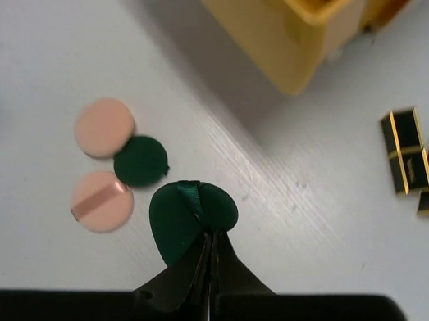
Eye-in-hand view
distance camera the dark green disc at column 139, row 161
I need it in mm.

305mm from the camera.

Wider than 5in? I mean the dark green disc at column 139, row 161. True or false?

False

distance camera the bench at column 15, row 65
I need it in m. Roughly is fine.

About 0.33m from the camera.

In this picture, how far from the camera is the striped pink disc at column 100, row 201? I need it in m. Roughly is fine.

Depth: 0.30m.

